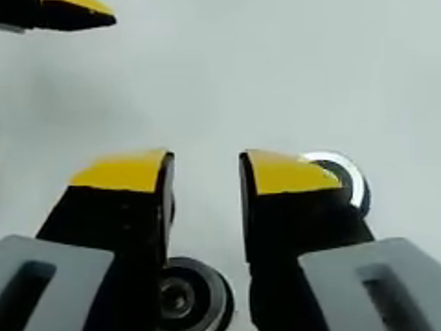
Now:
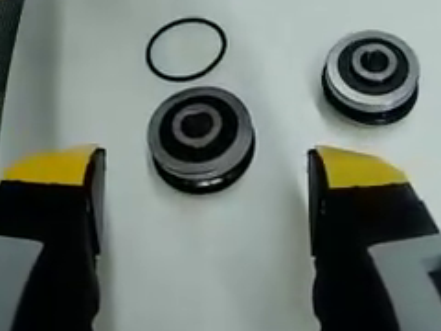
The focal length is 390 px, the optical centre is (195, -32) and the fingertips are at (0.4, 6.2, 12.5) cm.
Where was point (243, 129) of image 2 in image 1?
[215, 291]
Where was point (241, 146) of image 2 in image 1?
[217, 306]
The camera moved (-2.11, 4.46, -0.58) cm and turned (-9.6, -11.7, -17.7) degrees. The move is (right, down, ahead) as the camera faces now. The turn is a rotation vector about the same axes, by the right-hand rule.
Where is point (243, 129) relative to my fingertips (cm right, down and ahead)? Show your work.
Match in image 1: (215, 291)
Lens distortion: too large to triangulate
Estimated depth ≈ 13.8 cm
Right of the camera ≈ 1.8 cm
Down from the camera ≈ 6.1 cm
From the fingertips = (right, down, depth) − fingertips = (1.8, 6.1, 13.8) − (0.4, 6.2, 12.5) = (1.4, -0.1, 1.3) cm
If I closed now, would that point be between the fingertips? maybe
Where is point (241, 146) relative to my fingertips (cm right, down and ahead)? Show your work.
Match in image 1: (217, 306)
Lens distortion: too large to triangulate
Estimated depth ≈ 13.3 cm
Right of the camera ≈ 1.7 cm
Down from the camera ≈ 6.6 cm
From the fingertips = (right, down, depth) − fingertips = (1.7, 6.6, 13.3) − (0.4, 6.2, 12.5) = (1.3, 0.4, 0.8) cm
If I closed now, would that point be between the fingertips? maybe
